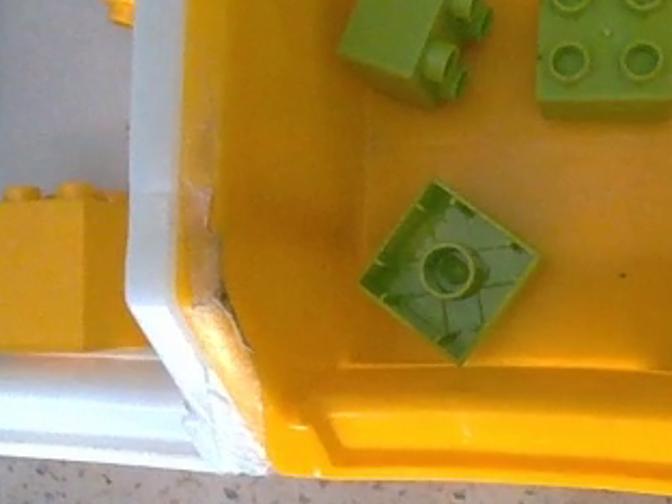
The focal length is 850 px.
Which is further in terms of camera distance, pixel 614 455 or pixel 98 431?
pixel 98 431

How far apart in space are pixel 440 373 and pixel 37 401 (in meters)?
0.095

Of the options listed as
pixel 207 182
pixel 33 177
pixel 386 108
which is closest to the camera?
pixel 207 182

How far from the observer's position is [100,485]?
0.813ft

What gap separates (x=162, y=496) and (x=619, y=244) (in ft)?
0.468

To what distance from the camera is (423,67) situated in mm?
191

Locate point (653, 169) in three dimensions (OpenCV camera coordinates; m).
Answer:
(0.078, -0.020, 0.199)

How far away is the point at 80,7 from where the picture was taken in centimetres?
25.8

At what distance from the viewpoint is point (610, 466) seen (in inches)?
6.64

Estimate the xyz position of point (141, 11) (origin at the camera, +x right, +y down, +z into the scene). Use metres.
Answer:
(-0.036, -0.045, 0.162)

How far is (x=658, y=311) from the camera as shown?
0.645 feet

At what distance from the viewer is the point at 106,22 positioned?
25.5 cm

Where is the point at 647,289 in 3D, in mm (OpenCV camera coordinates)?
(76, 9, 198)

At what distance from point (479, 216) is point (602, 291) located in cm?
3.7

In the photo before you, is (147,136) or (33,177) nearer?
(147,136)

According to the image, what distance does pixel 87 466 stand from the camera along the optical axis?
0.250 meters

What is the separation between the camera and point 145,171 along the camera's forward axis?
15.9 centimetres

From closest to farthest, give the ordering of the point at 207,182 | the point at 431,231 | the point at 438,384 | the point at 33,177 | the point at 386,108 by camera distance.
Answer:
the point at 207,182 → the point at 438,384 → the point at 431,231 → the point at 386,108 → the point at 33,177

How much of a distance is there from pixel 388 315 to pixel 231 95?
8.1cm

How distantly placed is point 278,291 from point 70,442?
77mm

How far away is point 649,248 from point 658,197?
0.013 meters

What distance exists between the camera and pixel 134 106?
0.161m
